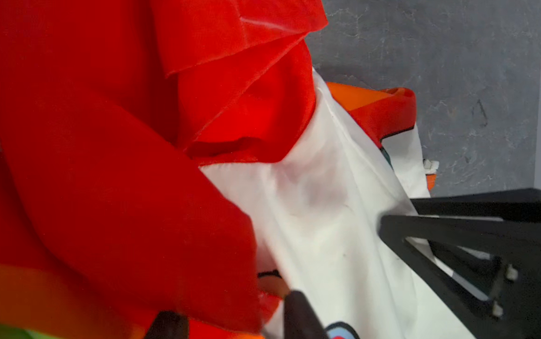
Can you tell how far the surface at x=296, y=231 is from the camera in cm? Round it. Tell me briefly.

Somewhere near 16cm.

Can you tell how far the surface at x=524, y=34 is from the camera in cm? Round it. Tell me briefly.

Somewhere near 52cm.

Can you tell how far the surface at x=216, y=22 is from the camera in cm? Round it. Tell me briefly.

Somewhere near 11cm.

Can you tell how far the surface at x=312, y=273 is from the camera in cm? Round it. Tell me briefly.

Somewhere near 17cm.

